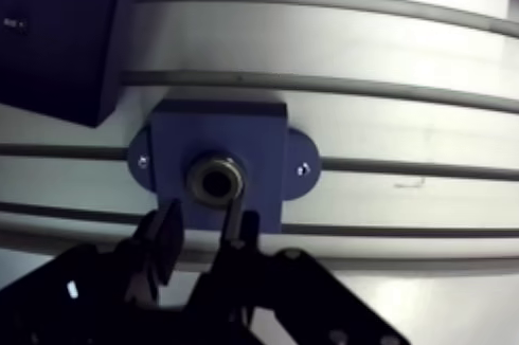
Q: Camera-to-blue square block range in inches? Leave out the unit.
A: 8.5
